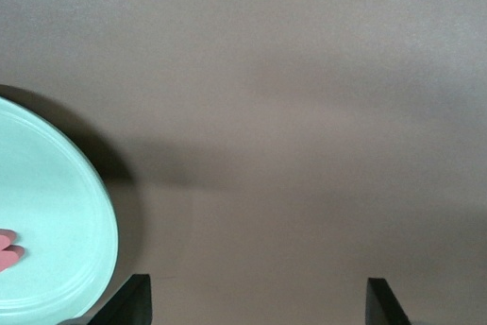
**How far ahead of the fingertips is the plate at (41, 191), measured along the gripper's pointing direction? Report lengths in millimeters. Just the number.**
102

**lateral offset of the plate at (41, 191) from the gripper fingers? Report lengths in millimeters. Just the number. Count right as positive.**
-165

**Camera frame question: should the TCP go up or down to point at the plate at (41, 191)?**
up

